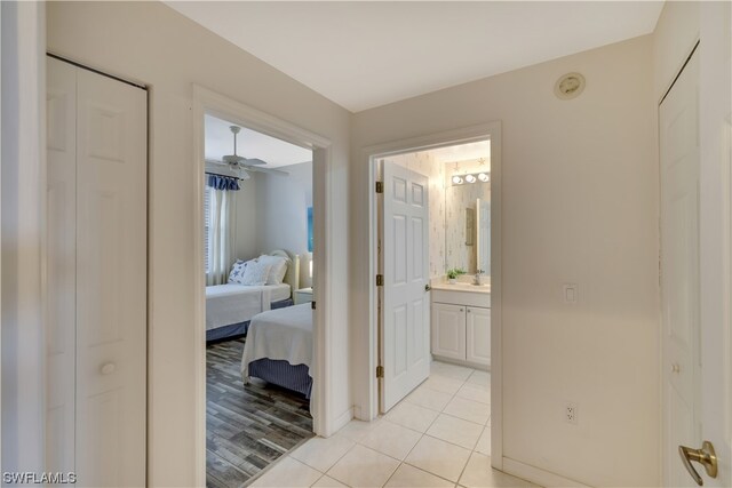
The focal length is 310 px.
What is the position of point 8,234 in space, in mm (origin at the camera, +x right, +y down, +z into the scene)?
(-679, -17, 590)

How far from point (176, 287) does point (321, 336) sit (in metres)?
1.08

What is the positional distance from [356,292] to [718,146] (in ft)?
6.66

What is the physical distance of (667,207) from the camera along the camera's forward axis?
4.34 ft

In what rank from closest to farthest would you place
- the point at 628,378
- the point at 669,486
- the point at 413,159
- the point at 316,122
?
1. the point at 669,486
2. the point at 628,378
3. the point at 316,122
4. the point at 413,159

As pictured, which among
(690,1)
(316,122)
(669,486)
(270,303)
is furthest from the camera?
(270,303)

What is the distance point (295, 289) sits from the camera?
528cm

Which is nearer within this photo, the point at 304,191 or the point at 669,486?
the point at 669,486

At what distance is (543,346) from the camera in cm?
174

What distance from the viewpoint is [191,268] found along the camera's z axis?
54.8 inches

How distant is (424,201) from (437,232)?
908mm

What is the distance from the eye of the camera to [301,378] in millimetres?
2707

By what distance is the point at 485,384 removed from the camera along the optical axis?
3.00m

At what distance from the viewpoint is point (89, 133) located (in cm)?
112

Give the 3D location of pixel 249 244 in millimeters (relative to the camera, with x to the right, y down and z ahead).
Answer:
(-2222, 0, 5941)

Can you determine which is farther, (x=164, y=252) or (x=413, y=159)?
(x=413, y=159)

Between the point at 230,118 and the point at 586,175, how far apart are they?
1.87m

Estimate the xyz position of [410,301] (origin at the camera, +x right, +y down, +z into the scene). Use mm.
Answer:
(393, 511, 2771)

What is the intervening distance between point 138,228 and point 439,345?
3.09 metres

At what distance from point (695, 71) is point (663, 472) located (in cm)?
166

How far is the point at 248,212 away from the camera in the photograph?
5895 mm

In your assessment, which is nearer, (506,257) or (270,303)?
(506,257)

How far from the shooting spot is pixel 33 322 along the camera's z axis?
63 centimetres
